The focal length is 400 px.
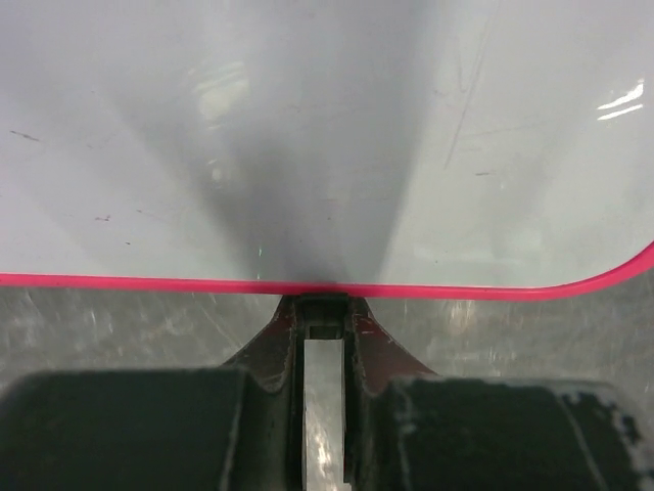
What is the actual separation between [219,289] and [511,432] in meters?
0.095

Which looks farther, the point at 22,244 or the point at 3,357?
the point at 3,357

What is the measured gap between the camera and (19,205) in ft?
0.306

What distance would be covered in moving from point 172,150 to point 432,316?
0.112 meters

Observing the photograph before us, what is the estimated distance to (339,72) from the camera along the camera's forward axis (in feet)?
0.238

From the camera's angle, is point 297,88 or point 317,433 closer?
point 297,88

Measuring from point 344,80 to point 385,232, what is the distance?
38 mm

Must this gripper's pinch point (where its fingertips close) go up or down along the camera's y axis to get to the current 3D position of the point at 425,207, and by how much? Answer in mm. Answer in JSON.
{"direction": "up", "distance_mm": 28}

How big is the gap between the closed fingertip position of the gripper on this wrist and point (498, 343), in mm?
71

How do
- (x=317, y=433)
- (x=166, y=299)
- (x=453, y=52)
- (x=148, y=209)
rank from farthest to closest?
(x=317, y=433)
(x=166, y=299)
(x=148, y=209)
(x=453, y=52)

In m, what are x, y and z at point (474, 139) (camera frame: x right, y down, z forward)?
(0.028, -0.021, 0.079)

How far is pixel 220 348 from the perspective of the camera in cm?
16.2

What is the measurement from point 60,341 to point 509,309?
0.180 meters

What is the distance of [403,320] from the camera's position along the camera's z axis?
155 millimetres

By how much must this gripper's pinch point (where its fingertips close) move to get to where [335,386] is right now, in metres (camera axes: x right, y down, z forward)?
(0.003, 0.039, 0.019)

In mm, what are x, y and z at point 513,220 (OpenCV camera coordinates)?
(42, -6, 92)

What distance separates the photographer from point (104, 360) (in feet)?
0.543

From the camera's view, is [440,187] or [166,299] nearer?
[440,187]

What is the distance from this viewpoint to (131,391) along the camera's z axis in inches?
1.29

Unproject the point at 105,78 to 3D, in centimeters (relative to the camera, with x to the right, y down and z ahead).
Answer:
(-4.3, -3.2, 7.5)

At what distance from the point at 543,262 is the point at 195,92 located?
90 mm

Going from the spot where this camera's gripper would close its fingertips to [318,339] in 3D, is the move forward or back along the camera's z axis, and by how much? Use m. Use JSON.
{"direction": "back", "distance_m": 0.026}

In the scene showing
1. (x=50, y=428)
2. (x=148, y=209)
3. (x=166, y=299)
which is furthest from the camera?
(x=166, y=299)

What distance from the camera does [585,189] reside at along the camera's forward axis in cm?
8.4

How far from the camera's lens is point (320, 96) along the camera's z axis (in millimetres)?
75

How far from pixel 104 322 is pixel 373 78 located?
144mm

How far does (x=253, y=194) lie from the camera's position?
0.089 metres
